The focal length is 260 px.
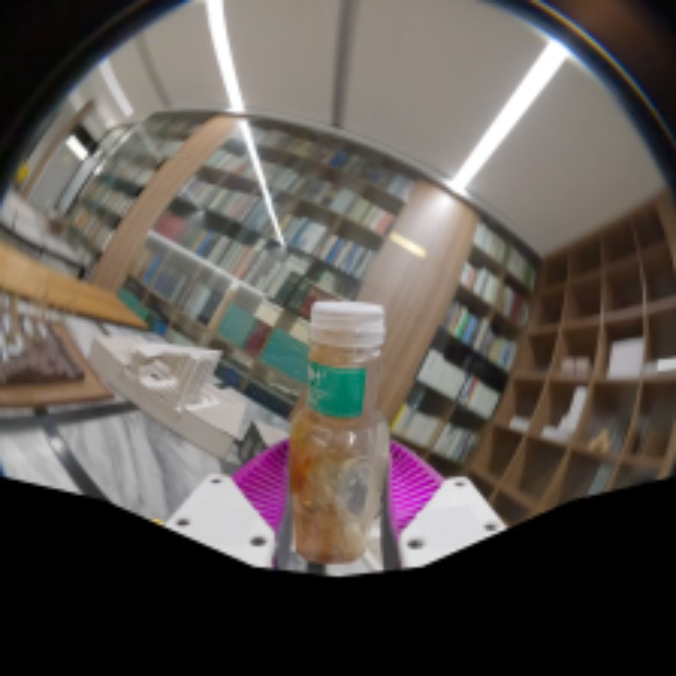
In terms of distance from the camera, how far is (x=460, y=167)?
209.3 centimetres

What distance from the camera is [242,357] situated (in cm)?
206.5

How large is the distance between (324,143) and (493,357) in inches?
113.67

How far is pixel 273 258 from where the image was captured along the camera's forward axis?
7.097 ft

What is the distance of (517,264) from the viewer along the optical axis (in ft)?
7.671

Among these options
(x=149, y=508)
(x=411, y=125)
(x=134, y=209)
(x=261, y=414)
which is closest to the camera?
(x=149, y=508)

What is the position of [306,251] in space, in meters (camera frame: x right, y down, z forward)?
(-0.277, -0.735, 2.187)

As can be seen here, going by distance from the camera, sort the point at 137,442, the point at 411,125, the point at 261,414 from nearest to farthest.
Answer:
the point at 137,442 < the point at 261,414 < the point at 411,125

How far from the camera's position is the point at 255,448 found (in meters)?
0.482

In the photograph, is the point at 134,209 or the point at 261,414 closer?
the point at 261,414

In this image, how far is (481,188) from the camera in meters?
2.175

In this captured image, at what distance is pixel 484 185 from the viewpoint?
2.109 m

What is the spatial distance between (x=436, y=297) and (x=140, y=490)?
7.689 feet

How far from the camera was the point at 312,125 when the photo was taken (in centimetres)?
231.1

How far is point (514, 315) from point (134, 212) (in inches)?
172.67

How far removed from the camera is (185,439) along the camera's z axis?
0.581 metres

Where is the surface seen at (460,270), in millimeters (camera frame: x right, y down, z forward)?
(1149, -634, 2252)

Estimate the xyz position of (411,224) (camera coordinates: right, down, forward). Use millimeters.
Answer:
(693, -1061, 2270)

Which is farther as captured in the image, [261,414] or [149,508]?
[261,414]

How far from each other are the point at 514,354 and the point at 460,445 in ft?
3.488

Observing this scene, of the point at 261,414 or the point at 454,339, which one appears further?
the point at 454,339

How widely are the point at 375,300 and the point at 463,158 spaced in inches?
69.41

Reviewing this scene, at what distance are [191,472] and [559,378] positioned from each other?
7.587 ft
